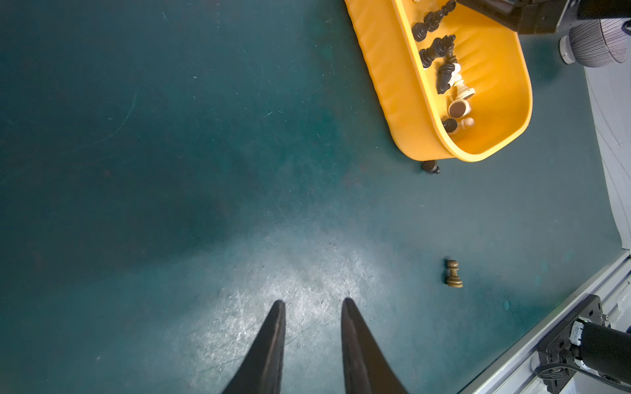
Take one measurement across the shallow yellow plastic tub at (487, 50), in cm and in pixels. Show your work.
Real size ≈ 16.4 cm
Edge pixels: (376, 92), (519, 44)
Size in pixels = √((519 − 376)² + (92 − 44)²) = 151 px
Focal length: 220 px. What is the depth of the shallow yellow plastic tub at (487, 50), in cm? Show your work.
Distance from the camera = focal length × real size ÷ size in pixels = 220 × 16.4 ÷ 151 = 23.9 cm
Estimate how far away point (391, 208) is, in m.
0.235
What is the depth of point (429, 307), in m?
0.247
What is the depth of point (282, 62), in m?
0.198
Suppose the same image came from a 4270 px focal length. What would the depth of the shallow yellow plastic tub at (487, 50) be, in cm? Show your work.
Distance from the camera = focal length × real size ÷ size in pixels = 4270 × 16.4 ÷ 151 = 463.8 cm
